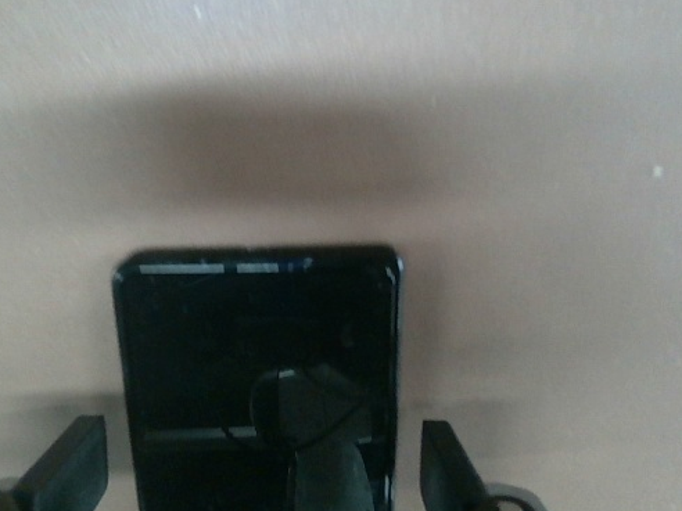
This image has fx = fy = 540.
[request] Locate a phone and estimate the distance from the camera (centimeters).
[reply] x=257, y=334, 14 centimetres
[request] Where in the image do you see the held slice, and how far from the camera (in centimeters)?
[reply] I can't see the held slice here.
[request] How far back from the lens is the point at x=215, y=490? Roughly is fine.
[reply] 15 centimetres
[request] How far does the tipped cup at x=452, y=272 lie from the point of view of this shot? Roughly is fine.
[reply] I can't see the tipped cup here.
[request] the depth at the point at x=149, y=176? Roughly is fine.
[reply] 13 centimetres
